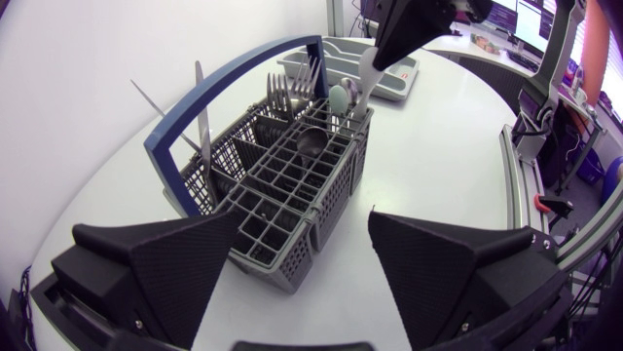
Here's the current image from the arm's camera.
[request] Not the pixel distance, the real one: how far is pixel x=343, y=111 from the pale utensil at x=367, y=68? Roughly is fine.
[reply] 65mm
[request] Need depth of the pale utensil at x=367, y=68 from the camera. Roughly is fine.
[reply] 190mm
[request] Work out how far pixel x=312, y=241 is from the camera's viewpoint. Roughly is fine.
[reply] 214mm
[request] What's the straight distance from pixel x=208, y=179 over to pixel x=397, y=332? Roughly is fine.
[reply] 273mm
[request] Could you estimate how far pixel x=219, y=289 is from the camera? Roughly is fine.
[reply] 230mm
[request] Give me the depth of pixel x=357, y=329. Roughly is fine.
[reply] 185mm
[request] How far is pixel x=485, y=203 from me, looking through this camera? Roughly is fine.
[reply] 265mm
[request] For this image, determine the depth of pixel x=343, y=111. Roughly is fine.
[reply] 245mm
